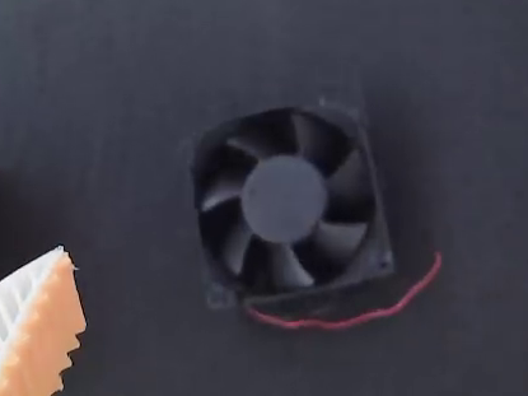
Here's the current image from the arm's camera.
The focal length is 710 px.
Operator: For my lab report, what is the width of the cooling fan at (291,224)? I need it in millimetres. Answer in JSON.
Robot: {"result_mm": 89}
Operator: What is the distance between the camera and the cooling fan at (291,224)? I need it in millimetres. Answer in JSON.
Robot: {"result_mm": 338}
